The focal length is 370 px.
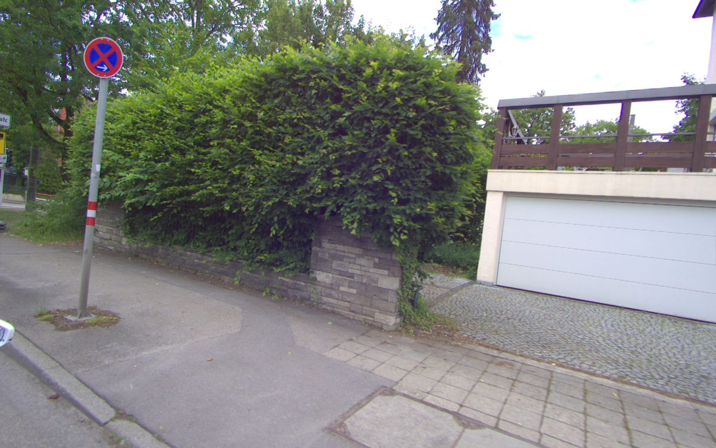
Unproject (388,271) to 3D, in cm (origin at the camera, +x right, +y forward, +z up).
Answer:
(40, 510, -50)

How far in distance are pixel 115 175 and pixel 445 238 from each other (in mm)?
6293

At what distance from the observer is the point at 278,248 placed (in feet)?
21.3

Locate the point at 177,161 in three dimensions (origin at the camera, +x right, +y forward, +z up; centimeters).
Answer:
(-309, 624, 118)

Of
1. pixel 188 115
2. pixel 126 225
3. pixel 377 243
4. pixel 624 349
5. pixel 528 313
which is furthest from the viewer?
pixel 126 225

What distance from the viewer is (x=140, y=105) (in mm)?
6972

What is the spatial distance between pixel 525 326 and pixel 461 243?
28.3 feet

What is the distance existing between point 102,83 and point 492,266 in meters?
9.26

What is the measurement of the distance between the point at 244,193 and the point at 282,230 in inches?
35.9

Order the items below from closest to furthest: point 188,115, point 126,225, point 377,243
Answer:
point 377,243 → point 188,115 → point 126,225

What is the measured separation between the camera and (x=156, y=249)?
7.96 m

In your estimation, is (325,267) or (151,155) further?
(151,155)

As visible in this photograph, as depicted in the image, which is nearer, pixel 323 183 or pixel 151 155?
pixel 323 183

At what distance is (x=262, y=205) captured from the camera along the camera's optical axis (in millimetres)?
5614

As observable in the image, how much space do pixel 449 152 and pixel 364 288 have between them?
84.6 inches

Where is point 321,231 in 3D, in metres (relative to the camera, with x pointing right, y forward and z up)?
(-0.59, 5.71, 0.04)

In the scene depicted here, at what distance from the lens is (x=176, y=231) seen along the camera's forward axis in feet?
26.3

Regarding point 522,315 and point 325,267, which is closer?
point 325,267

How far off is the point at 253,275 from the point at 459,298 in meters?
4.42

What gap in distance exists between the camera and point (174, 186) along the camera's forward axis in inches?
263

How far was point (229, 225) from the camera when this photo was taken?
702cm

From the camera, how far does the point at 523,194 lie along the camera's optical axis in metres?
9.90

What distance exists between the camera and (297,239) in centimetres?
606
